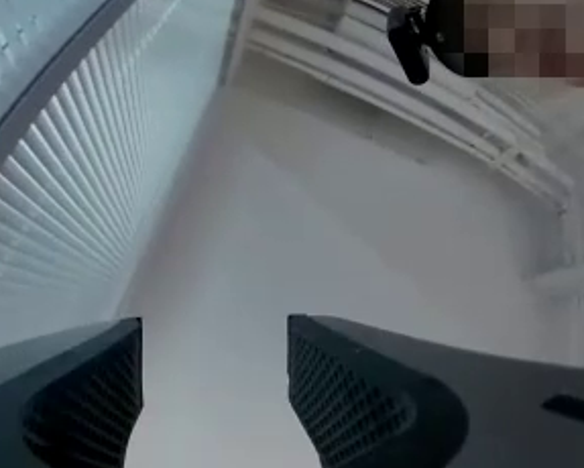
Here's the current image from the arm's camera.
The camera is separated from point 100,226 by 0.60 meters.
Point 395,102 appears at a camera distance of 1.75 meters.
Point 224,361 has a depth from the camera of 1.43 meters.
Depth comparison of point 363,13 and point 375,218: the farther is point 375,218.
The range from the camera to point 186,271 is 1.47 meters.
